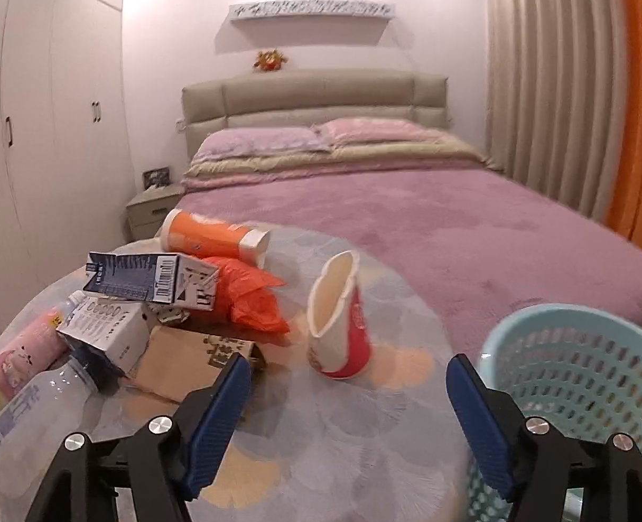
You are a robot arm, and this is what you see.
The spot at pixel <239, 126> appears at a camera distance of 76 in.
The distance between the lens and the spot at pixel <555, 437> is 2 in.
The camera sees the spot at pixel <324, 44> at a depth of 78 in.
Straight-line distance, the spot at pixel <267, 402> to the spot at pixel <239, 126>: 80 in.
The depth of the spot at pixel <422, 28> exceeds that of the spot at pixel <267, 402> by 69 in.
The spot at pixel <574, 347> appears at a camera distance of 12 in.
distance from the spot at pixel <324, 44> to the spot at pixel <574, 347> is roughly 94 in
